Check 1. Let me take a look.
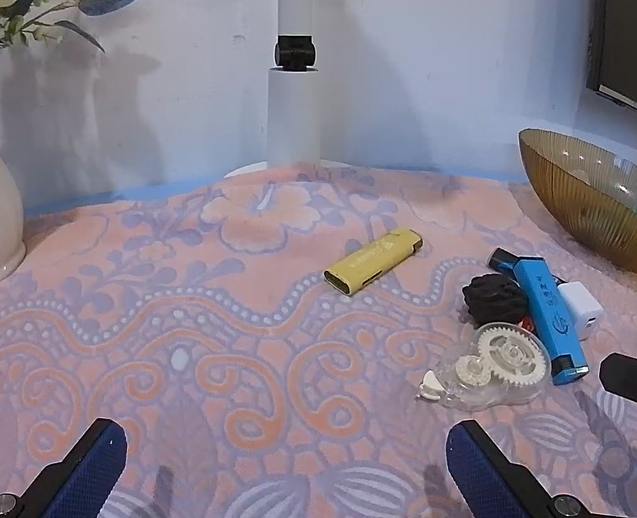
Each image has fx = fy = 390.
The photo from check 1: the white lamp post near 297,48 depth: 29.2 centimetres
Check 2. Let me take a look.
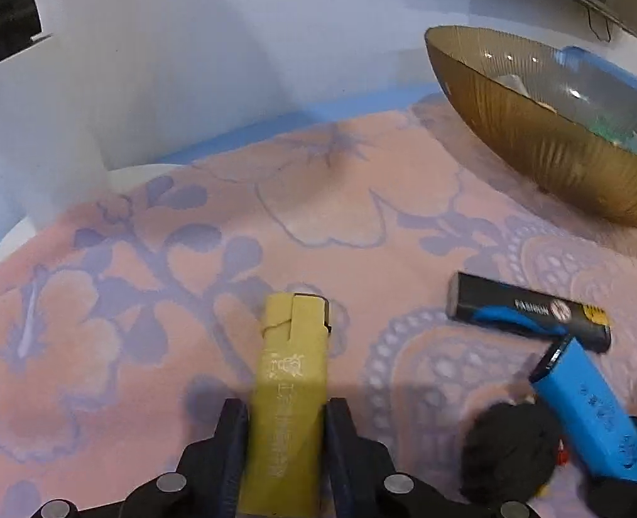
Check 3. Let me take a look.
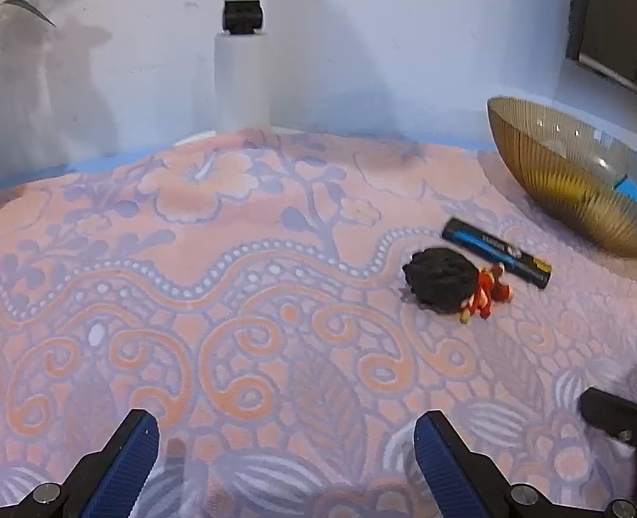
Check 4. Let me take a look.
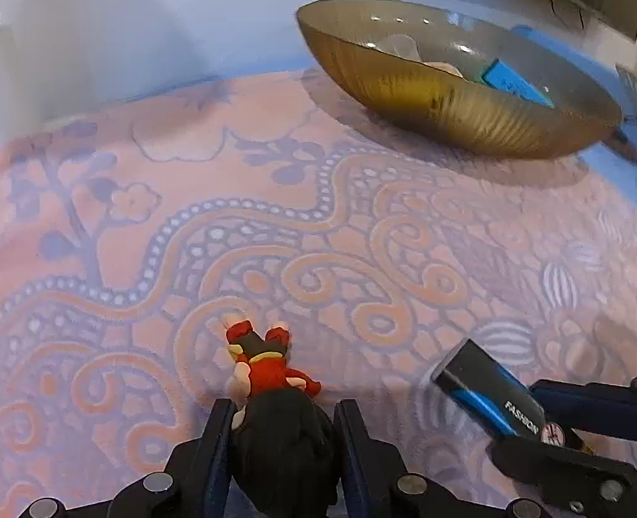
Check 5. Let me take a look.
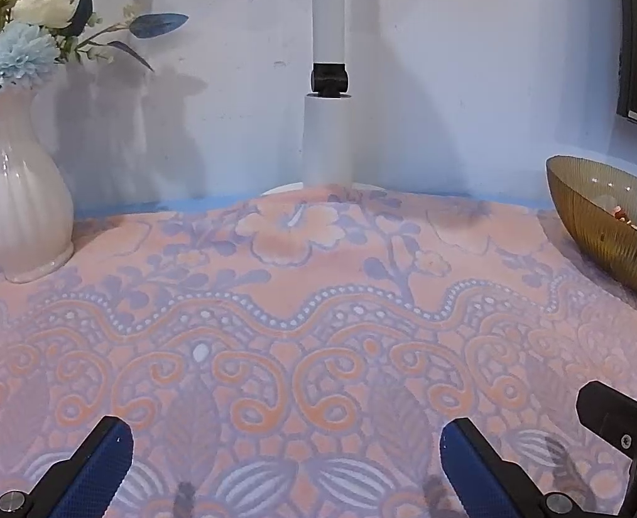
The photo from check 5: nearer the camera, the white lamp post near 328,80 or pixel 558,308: pixel 558,308
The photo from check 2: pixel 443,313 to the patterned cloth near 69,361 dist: 14.9 centimetres
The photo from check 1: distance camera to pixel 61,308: 20.2 centimetres
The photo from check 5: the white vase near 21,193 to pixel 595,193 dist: 58.0 centimetres
